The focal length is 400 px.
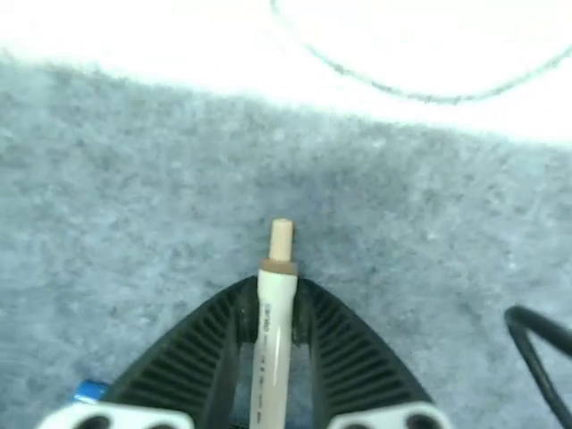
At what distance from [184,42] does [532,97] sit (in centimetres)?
8.5

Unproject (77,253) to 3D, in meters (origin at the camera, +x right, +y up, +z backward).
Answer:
(-0.064, -0.011, -0.118)

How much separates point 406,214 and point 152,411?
2.99 inches

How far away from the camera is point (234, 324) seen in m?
0.103

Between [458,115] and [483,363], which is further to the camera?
[483,363]

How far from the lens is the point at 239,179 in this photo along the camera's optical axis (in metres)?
0.108

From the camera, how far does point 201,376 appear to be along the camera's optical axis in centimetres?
8.6

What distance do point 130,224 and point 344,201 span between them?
0.199ft

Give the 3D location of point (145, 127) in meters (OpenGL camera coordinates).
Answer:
(-0.039, 0.023, -0.104)

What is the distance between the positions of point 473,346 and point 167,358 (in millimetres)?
91

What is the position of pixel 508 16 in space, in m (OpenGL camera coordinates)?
(0.048, 0.045, -0.091)

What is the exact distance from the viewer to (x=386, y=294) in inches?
4.70

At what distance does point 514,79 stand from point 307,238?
0.065 metres

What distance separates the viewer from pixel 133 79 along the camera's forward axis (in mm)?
100

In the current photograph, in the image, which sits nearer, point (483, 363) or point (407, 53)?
point (407, 53)

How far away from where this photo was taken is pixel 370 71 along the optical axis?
97mm

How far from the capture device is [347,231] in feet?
0.369

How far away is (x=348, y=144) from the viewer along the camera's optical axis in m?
0.103

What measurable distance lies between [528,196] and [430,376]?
64 millimetres

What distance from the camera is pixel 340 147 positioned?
10.4 centimetres
